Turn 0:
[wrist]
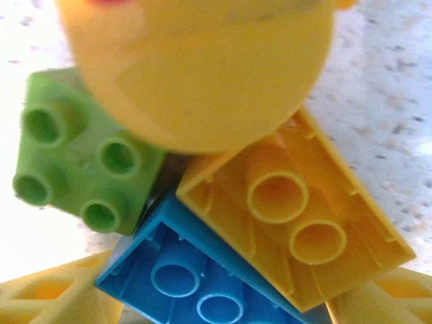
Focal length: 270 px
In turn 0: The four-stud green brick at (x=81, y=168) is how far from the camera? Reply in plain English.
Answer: The four-stud green brick at (x=81, y=168) appears at a camera distance of 59 millimetres.
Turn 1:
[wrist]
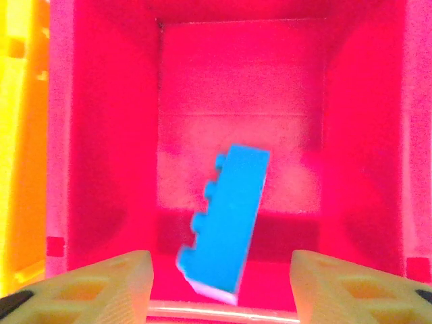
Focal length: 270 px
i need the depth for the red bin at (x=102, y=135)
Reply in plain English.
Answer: The range from the camera to the red bin at (x=102, y=135) is 105 millimetres.
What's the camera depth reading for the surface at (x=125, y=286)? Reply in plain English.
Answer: The surface at (x=125, y=286) appears at a camera distance of 68 millimetres.
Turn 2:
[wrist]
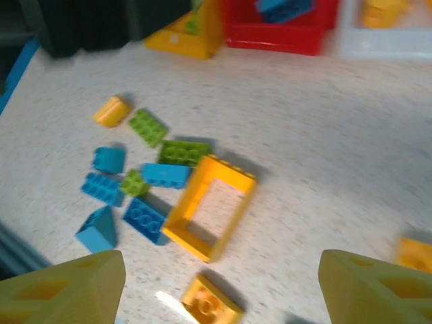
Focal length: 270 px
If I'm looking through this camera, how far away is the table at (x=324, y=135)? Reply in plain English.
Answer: Measured from the camera, the table at (x=324, y=135) is 284 millimetres away.
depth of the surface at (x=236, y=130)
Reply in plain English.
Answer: The distance between the lens and the surface at (x=236, y=130) is 326 millimetres.
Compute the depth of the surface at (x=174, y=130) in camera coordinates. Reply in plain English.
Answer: Looking through the camera, the surface at (x=174, y=130) is about 362 millimetres away.
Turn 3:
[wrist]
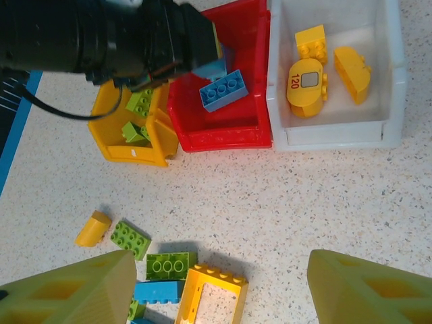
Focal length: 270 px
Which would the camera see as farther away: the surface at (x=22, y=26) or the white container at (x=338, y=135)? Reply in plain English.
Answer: When the surface at (x=22, y=26) and the white container at (x=338, y=135) are compared by camera distance, the farther is the white container at (x=338, y=135).
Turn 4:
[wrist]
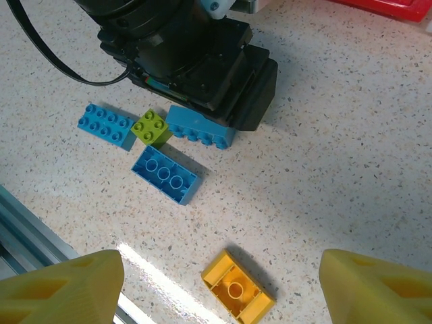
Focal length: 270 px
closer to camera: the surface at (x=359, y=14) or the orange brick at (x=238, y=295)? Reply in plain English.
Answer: The surface at (x=359, y=14) and the orange brick at (x=238, y=295) differ in depth, and the closer of them is the orange brick at (x=238, y=295).
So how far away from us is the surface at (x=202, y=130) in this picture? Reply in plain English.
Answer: The surface at (x=202, y=130) appears at a camera distance of 248 millimetres.
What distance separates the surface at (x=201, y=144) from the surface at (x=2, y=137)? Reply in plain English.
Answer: The surface at (x=201, y=144) and the surface at (x=2, y=137) are 268 millimetres apart.
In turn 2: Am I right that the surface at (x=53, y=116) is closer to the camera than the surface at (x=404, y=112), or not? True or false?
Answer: false
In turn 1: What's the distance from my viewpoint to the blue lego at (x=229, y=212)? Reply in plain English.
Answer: Looking through the camera, the blue lego at (x=229, y=212) is about 118 millimetres away.
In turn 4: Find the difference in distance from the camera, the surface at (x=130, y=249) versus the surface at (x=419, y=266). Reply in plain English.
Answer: The camera's distance to the surface at (x=130, y=249) is greater than its distance to the surface at (x=419, y=266) by 53 millimetres.
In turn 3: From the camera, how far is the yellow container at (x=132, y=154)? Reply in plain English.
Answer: The camera sees the yellow container at (x=132, y=154) at a depth of 382 millimetres.
